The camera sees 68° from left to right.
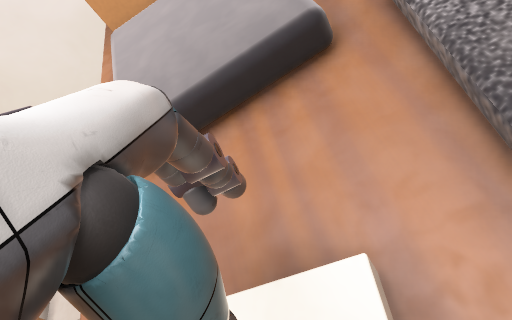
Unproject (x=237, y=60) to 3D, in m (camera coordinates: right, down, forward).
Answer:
(-0.019, -0.101, 0.388)

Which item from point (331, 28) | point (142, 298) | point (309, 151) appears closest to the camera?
point (142, 298)

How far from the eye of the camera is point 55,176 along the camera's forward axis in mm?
83

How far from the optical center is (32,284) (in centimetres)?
7.3

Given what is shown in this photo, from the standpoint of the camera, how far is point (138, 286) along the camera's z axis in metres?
0.09

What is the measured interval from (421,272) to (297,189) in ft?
0.38

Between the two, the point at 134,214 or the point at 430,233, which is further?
the point at 430,233

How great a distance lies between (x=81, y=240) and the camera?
0.283 feet

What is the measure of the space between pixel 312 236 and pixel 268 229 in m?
0.04

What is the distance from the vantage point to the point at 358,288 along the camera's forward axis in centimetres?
22.1

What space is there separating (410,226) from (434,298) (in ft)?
0.16

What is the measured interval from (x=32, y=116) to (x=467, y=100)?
0.983ft

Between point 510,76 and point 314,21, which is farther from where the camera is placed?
point 314,21

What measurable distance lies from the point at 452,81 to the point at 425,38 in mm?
49

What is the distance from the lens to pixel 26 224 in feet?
0.24

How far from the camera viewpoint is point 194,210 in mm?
257

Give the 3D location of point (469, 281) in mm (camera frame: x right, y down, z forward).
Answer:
(125, 71, 224)

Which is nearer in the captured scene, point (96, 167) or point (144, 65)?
point (96, 167)

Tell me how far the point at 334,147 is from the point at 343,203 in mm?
57

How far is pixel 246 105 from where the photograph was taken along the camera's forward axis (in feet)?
1.37

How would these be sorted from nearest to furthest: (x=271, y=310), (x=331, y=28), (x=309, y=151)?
(x=271, y=310) < (x=309, y=151) < (x=331, y=28)

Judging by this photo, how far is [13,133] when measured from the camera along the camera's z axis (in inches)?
3.17

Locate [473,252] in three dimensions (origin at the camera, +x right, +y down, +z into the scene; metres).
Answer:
(0.132, 0.056, 0.232)
